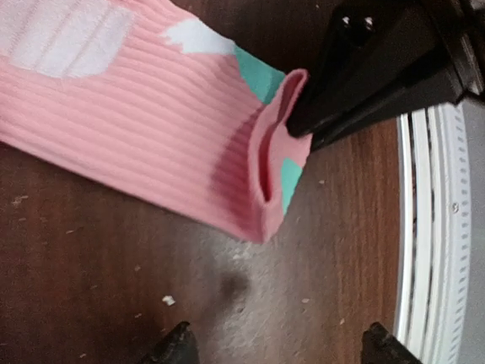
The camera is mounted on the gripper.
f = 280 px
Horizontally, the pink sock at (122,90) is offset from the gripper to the left.
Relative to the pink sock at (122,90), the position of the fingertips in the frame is lower.
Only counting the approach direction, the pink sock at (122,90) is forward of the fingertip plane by 4.3 centimeters.
